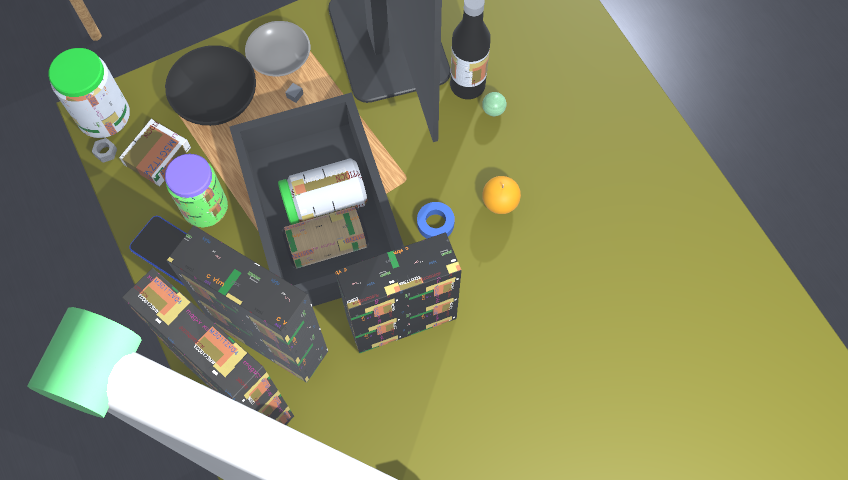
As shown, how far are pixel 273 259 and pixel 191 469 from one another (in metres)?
0.87

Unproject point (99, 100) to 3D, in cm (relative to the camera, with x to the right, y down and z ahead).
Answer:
(-50.3, -21.6, 147.5)

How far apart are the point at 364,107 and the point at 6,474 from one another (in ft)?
3.92

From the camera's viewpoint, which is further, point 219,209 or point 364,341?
point 219,209

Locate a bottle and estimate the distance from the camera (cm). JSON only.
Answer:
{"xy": [470, 52], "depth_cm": 146.7}

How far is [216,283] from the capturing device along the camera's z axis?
118.9 centimetres

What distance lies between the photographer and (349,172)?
145.5 centimetres

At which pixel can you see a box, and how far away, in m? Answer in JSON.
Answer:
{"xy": [154, 151], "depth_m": 1.528}

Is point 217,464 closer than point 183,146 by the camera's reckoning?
Yes

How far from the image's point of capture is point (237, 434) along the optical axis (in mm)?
751

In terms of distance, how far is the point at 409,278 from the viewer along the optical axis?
49.08 inches

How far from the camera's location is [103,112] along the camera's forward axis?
150.3 cm

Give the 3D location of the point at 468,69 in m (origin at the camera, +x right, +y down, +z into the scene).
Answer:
(0.071, -0.271, 1.510)

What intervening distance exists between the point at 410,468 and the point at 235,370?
0.36 metres

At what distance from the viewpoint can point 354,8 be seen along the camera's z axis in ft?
5.42

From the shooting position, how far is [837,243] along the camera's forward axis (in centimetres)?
227.6

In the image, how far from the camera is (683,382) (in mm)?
1415

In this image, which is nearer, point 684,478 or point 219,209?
point 684,478

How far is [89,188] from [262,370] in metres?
1.38
